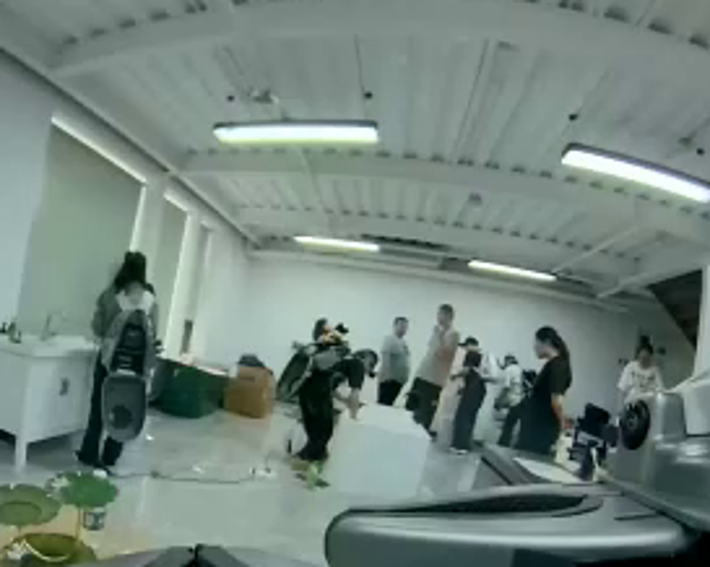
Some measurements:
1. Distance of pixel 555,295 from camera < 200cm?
no
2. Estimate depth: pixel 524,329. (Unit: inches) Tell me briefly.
The camera is separated from pixel 524,329 by 224.3in.
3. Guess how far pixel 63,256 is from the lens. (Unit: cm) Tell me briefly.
The z-distance from the camera to pixel 63,256 is 256.2cm.
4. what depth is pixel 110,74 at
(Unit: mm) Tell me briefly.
From where the picture was taken, pixel 110,74 is about 2504mm away.
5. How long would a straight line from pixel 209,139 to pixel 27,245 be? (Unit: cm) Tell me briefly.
The direct distance between pixel 209,139 and pixel 27,245 works out to 209.1cm.
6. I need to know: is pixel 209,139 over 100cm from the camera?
yes
